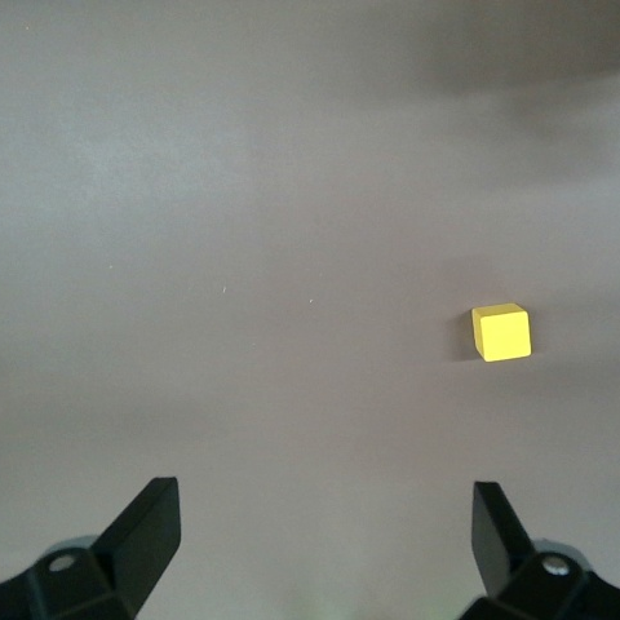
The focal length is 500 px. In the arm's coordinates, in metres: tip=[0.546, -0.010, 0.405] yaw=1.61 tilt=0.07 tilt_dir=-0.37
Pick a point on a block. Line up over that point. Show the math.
Block: pixel (501, 332)
Going straight down, the gripper lands at: (360, 300)
Gap right in the image ≈ 0.149 m
Gap up in the image ≈ -0.028 m
Image right, in the arm's axes = (cos(yaw), sin(yaw)) = (cos(1.61), sin(1.61)) = (-0.039, 0.999)
Image up, in the arm's axes = (-sin(yaw), cos(yaw)) = (-0.999, -0.039)
Move = gap right × image right + gap up × image up = 0.149 × (-0.039, 0.999) + (-0.028) × (-0.999, -0.039) = (0.022, 0.150) m
Goal = tip + move = (0.546, -0.010) + (0.022, 0.150) = (0.568, 0.140) m
Length of the move = √(0.022² + 0.150²) = 0.152 m
Lined up already (within 0.02 m)? 0.152 ≥ 0.02, so no
